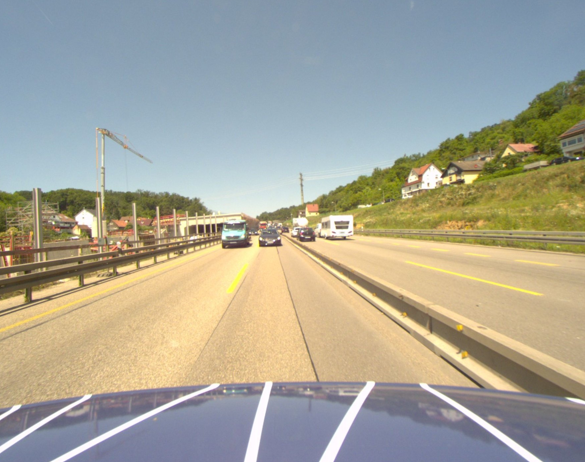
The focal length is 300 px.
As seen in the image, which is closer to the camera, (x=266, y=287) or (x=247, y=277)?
(x=266, y=287)

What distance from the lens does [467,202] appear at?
5309 centimetres

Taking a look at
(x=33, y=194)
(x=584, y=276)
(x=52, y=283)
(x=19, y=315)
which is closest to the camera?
(x=19, y=315)

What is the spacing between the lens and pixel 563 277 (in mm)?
9039

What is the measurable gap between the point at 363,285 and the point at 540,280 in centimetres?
572

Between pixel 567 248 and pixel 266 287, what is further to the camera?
pixel 567 248

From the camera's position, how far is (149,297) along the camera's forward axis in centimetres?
749

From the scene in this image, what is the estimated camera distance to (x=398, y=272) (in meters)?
10.6

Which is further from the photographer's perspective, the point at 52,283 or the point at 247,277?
the point at 247,277

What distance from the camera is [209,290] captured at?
26.9 feet

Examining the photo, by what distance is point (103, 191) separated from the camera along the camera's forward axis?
73200 mm

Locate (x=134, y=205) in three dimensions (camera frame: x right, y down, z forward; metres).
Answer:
(-12.59, -1.99, 22.84)

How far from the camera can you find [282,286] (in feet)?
27.8

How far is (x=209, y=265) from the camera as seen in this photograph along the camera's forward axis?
541 inches

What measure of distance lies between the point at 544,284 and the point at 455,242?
47.4 feet

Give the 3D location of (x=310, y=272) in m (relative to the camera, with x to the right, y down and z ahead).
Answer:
(0.57, 1.49, 11.03)

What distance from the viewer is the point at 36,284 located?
662 cm

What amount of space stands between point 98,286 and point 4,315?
120 inches

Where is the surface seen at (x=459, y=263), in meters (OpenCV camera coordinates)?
(6.58, 1.28, 12.64)

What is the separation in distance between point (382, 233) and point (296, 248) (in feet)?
55.4

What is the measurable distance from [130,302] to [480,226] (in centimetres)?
2930

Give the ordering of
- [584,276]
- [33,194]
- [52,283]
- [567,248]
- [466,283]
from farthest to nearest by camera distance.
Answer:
[567,248] → [33,194] → [584,276] → [466,283] → [52,283]

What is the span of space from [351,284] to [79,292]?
771 cm
